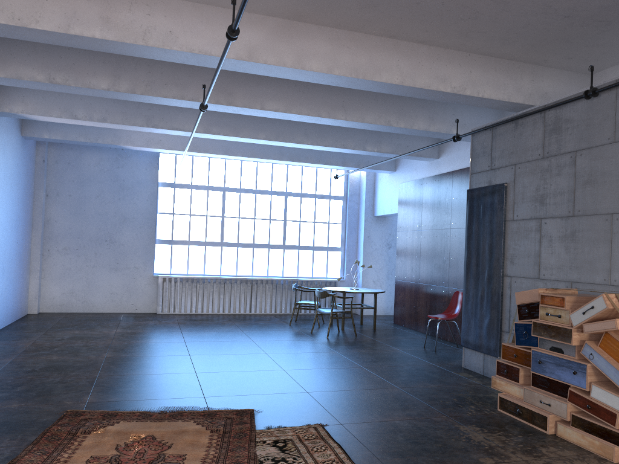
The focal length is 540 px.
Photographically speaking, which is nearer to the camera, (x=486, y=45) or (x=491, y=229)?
(x=486, y=45)

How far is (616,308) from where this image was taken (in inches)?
167

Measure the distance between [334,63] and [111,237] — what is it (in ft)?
26.5

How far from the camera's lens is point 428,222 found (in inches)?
423

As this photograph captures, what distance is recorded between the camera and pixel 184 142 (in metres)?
10.9

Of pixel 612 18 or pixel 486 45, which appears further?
pixel 486 45

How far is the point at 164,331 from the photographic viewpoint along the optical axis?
9550 millimetres

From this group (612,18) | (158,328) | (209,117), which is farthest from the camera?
(158,328)

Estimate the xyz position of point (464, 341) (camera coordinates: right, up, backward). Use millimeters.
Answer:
(1843, -1364, -7452)

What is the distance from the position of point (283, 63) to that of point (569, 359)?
3.99 meters

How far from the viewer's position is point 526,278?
636 centimetres

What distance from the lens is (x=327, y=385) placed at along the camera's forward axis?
20.3 ft

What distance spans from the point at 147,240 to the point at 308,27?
7.88 meters

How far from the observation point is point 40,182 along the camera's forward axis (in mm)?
11237

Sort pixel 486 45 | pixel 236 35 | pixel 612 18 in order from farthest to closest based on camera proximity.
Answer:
pixel 486 45 > pixel 612 18 > pixel 236 35

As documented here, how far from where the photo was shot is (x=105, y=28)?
506cm

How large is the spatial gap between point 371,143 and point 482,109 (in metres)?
2.27

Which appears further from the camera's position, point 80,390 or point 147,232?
point 147,232

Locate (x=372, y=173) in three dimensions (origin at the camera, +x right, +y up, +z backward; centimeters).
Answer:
(102, 177, -1351)

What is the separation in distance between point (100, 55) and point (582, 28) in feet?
18.5

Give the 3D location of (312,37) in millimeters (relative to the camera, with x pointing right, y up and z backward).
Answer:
(-210, 2208, -5718)

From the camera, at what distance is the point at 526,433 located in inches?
188

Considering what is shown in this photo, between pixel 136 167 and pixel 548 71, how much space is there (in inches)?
352
